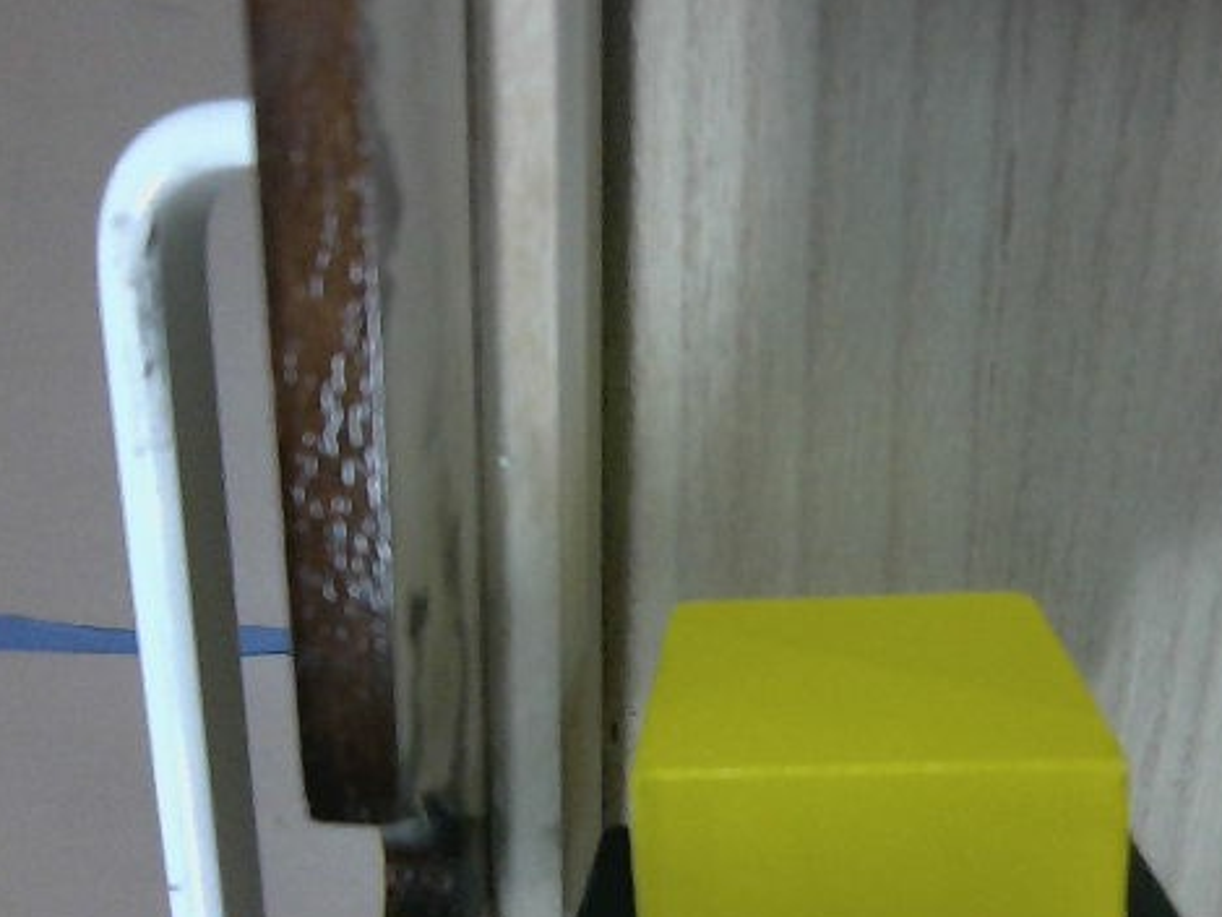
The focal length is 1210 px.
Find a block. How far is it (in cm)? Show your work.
Position in the image: (879, 832)
Edges: (631, 836), (1129, 836)
Size in the image = 1129 - 631 = 498 px
Physical size ~ 5.0 cm
Distance from the camera = focal length * physical size / size in the image = 1210 * 5.0 / 498 = 12.1 cm
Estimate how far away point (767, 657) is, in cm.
14.6
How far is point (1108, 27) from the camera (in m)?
0.161
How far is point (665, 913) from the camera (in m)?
0.125
